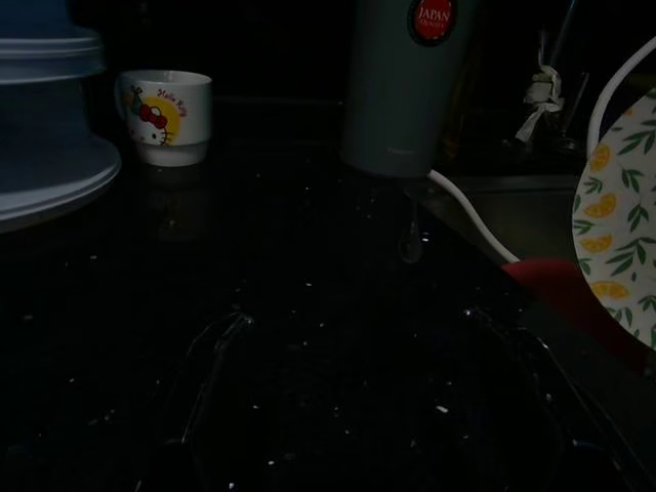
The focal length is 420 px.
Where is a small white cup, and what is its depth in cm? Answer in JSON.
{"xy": [162, 105], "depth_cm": 38.2}
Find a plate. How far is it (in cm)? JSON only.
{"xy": [613, 212], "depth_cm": 28.0}
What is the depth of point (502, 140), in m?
0.642
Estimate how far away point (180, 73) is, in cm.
43.4
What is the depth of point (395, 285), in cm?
28.0
